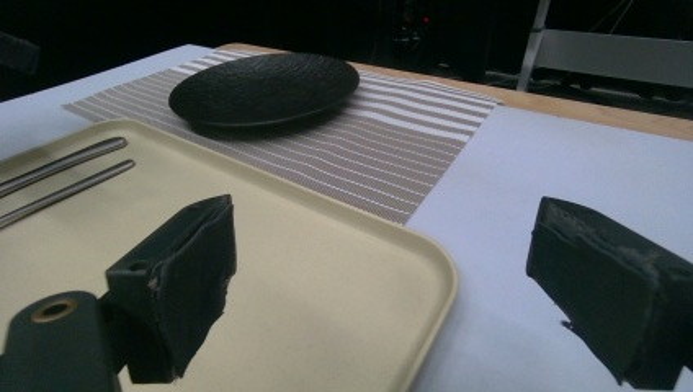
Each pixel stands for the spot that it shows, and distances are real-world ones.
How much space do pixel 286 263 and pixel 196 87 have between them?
11.53 inches

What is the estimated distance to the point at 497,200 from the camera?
256 mm

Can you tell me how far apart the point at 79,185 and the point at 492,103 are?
15.64 inches

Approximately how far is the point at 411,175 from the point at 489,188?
0.059 m

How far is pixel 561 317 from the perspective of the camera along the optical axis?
18.0cm

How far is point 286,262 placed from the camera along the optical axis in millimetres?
216

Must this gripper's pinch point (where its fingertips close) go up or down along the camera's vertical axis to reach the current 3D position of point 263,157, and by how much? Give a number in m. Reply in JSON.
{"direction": "up", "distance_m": 0.040}

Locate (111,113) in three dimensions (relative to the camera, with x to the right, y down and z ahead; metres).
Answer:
(-0.270, -0.095, 0.408)

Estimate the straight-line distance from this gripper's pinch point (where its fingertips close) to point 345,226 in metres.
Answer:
0.126

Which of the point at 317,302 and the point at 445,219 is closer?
the point at 317,302

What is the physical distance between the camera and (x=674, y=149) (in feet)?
0.973

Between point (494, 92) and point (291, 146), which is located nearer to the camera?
point (291, 146)

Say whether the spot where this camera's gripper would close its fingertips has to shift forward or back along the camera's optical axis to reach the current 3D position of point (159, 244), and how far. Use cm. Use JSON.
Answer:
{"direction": "back", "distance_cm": 4.6}

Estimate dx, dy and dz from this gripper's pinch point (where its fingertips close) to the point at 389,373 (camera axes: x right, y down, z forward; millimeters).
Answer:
(11, 74, 48)

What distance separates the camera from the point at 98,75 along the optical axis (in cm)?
51.9

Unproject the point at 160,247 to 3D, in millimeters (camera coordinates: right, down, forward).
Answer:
(-34, 10, 65)

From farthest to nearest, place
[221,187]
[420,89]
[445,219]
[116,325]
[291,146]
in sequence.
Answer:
[420,89] > [291,146] > [221,187] > [445,219] > [116,325]

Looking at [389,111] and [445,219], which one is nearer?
[445,219]

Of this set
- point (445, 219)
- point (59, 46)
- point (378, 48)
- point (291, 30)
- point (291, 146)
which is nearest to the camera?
point (445, 219)

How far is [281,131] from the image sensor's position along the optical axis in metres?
0.351

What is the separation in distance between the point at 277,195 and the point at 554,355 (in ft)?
0.643

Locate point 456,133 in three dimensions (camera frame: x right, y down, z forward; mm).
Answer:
(104, -59, 334)

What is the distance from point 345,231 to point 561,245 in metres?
0.159

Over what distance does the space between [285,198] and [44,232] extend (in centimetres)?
16.9

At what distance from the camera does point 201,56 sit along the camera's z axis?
1.860 ft

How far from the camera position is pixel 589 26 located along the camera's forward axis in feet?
4.613

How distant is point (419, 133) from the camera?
33.8cm
